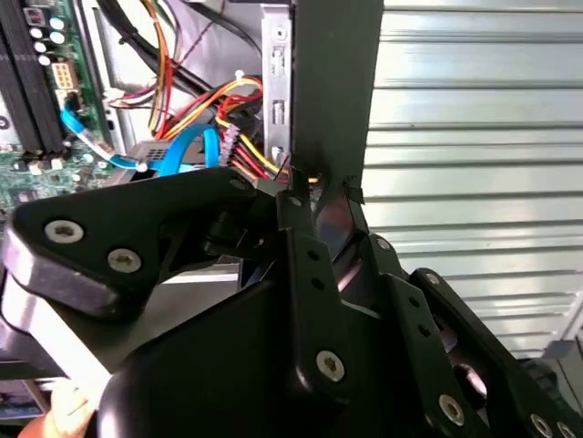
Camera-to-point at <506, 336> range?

52.9 centimeters

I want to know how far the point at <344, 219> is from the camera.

14.2 centimeters

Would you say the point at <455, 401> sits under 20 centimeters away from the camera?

Yes

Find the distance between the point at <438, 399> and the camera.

6.9 centimeters

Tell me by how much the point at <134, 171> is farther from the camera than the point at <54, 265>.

21.4 centimeters

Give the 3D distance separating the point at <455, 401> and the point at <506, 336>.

55.9 centimeters

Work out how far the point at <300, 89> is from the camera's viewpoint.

16.1 centimeters

